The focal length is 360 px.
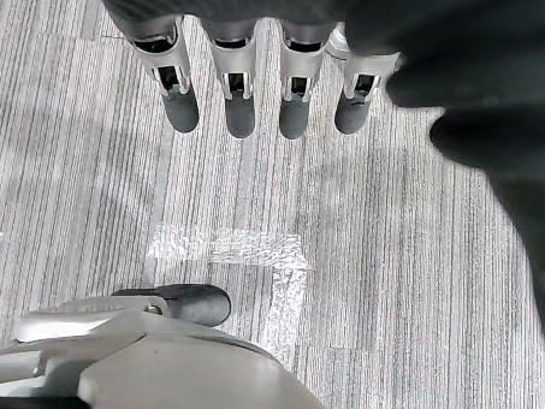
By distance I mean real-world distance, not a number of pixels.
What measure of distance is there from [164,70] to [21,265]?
55.2 centimetres

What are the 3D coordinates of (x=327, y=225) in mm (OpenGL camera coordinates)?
(94, -34, -608)

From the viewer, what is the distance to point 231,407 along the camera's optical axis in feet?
0.39

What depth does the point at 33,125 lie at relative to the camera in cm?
56.1

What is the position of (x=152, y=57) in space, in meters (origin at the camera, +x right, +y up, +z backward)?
(-0.042, 0.052, -0.125)

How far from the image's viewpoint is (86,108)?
1.883ft

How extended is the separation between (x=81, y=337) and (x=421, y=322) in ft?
1.90

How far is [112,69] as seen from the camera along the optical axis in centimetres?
58.4

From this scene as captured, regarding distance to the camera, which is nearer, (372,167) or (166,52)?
(166,52)

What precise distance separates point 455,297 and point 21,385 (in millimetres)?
655

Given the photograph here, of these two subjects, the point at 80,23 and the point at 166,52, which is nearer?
the point at 166,52

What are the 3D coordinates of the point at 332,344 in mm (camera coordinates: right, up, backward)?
(99, -226, -598)

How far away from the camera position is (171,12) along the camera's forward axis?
0.08 meters

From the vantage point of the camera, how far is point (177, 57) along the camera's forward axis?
0.13m

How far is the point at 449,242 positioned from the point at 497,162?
0.64m

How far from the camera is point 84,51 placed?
0.58 meters

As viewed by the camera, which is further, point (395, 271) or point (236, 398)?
point (395, 271)

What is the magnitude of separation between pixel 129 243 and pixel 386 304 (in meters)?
0.43

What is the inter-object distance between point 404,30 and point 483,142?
0.03 meters

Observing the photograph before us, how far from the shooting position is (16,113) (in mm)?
559

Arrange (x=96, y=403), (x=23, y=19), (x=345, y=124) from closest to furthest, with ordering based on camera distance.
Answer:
(x=96, y=403), (x=345, y=124), (x=23, y=19)

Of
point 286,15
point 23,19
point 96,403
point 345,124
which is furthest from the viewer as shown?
point 23,19

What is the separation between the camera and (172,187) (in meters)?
0.58
